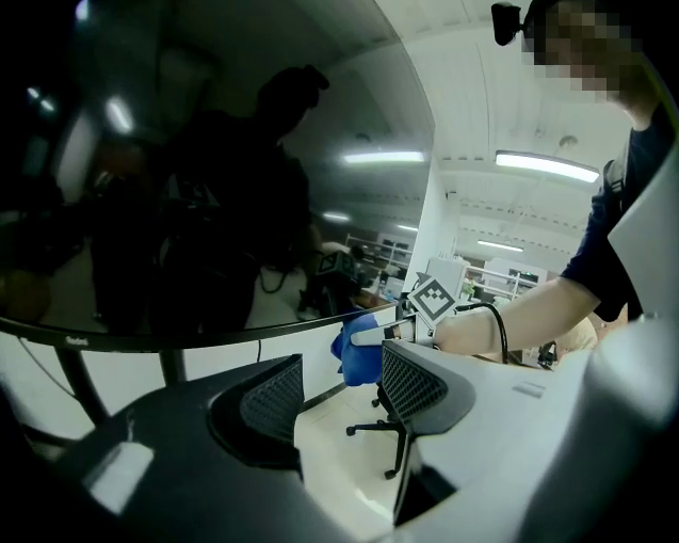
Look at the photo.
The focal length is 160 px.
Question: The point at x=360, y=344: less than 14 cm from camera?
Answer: No.

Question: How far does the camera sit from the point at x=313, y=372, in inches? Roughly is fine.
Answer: 37 in.

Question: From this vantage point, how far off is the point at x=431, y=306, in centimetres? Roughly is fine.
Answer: 23 cm.

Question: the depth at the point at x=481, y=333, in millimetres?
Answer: 189 mm.

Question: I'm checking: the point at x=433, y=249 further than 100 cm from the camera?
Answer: Yes.

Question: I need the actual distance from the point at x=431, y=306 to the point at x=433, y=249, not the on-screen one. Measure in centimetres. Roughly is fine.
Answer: 254 cm.

